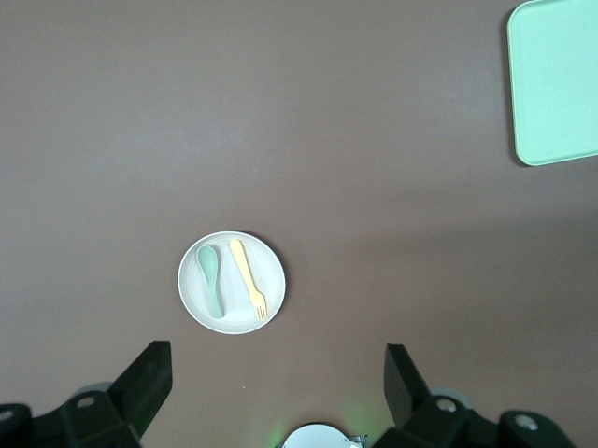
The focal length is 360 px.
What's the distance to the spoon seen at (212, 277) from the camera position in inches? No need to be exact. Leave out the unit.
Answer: 27
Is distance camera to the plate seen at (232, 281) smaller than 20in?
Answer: No.
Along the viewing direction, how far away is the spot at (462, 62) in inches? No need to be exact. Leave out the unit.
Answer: 24
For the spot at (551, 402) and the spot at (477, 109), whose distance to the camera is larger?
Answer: spot at (551, 402)
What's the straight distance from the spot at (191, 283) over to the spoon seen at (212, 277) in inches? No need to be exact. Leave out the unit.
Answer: 2
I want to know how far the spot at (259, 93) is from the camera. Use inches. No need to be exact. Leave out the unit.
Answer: 25
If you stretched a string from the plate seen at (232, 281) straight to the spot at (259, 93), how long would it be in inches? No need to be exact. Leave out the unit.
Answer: 14
